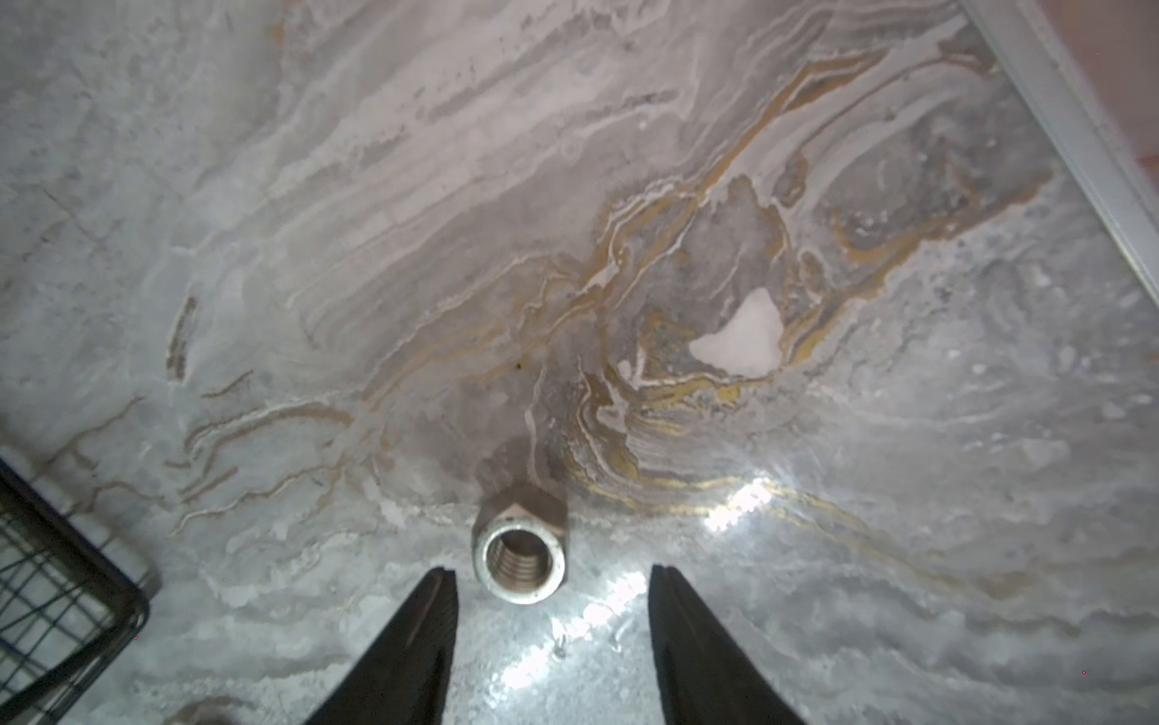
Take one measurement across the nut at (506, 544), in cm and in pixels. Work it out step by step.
Physical size ~ 2.3 cm
Opposite edges: (473, 544), (565, 544)
Apparent size = 565 - 473 = 92 px
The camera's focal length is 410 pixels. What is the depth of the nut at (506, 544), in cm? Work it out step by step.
Depth = focal length * physical size / apparent size = 410 * 2.3 / 92 = 10.2 cm
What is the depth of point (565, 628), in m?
0.119
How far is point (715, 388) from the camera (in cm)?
10.2
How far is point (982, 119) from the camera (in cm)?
8.7
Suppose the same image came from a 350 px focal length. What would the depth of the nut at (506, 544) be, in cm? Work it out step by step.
Depth = focal length * physical size / apparent size = 350 * 2.3 / 92 = 8.7 cm
